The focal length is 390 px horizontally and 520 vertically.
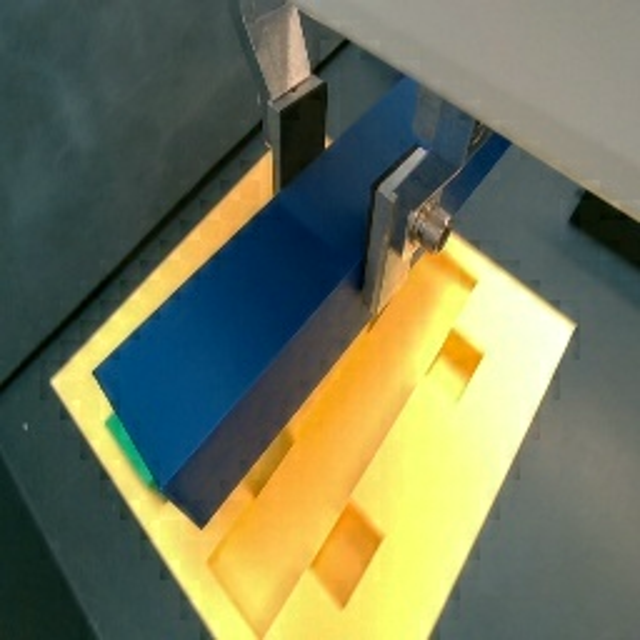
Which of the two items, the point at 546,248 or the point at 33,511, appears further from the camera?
the point at 546,248

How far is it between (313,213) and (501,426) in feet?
0.50

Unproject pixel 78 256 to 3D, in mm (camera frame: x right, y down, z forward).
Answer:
(-190, -41, 315)

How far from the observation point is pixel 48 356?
310 mm

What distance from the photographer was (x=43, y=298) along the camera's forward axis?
0.30 metres

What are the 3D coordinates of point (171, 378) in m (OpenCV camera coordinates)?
(-0.039, 0.012, 0.108)

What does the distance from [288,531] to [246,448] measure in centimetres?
10.2

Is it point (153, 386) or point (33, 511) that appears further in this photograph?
point (33, 511)

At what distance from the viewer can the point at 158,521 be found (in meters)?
0.21

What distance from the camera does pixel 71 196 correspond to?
309 millimetres

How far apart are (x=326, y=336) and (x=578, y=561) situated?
0.716 feet

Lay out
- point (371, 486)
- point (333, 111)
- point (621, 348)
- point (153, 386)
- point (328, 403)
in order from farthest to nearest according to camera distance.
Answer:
point (333, 111) → point (621, 348) → point (328, 403) → point (371, 486) → point (153, 386)

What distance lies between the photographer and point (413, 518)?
20.2 centimetres

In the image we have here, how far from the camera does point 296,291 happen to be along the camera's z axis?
12.1cm

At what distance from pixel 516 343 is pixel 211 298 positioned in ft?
0.64

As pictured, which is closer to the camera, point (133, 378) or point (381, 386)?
point (133, 378)

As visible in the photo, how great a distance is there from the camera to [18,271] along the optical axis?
0.966ft

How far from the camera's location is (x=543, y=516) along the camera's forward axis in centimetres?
24.9

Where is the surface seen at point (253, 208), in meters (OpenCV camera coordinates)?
(-0.043, -0.063, 0.287)

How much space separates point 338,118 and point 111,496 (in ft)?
1.07

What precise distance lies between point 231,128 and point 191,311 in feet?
0.96

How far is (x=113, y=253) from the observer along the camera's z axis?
1.080 feet

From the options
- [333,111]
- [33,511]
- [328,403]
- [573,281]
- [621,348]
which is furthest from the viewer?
[333,111]
